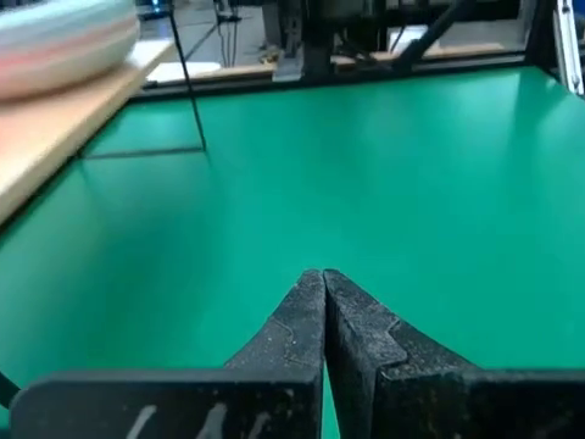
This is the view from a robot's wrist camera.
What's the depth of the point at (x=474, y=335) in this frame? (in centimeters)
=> 27.6 cm
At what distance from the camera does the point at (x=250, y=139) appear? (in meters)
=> 0.561 m
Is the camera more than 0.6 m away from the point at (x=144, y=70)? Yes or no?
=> no
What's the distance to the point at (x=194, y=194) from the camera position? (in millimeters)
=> 465 mm
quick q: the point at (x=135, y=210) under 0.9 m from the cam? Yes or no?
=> yes
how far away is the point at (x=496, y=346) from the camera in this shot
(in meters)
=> 0.268 m
